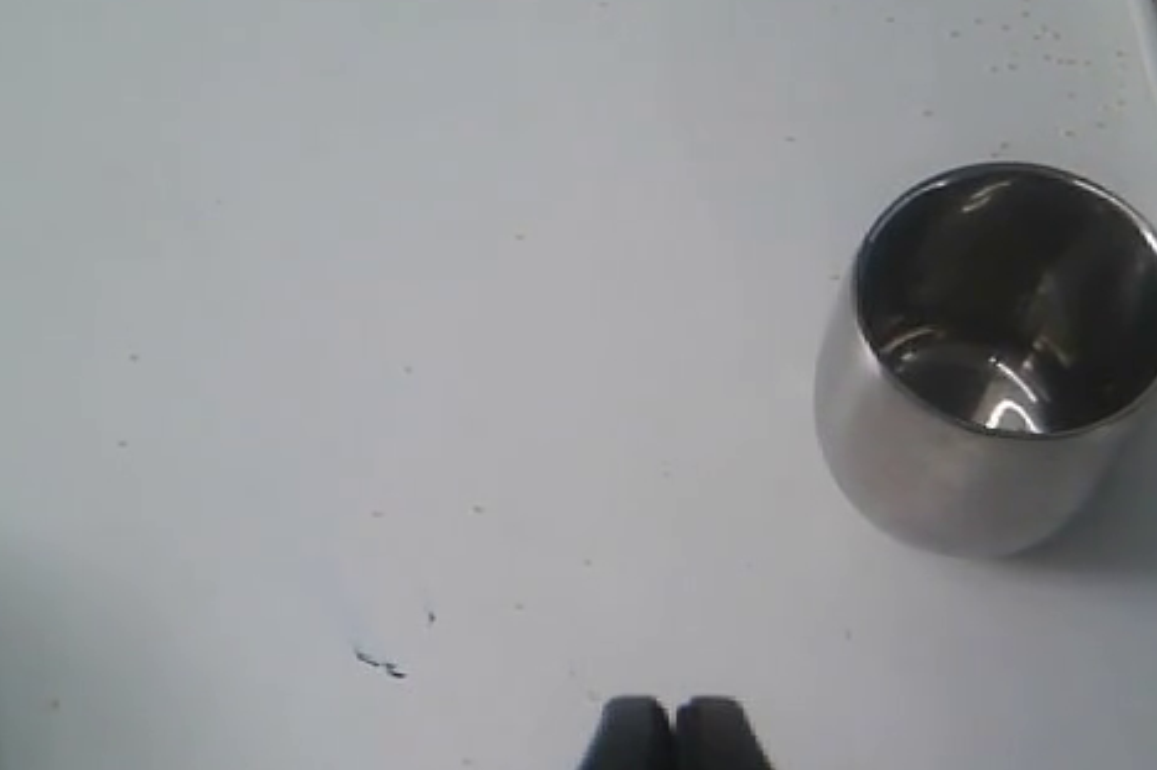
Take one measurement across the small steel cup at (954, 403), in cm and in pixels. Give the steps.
True size ≈ 8.9 cm
Opposite edges: (875, 524), (1096, 186)
Size in pixels = √((1096 − 875)² + (524 − 186)²) = 404 px
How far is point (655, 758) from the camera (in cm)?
10.1
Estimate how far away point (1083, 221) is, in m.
0.266
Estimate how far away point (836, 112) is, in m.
0.370
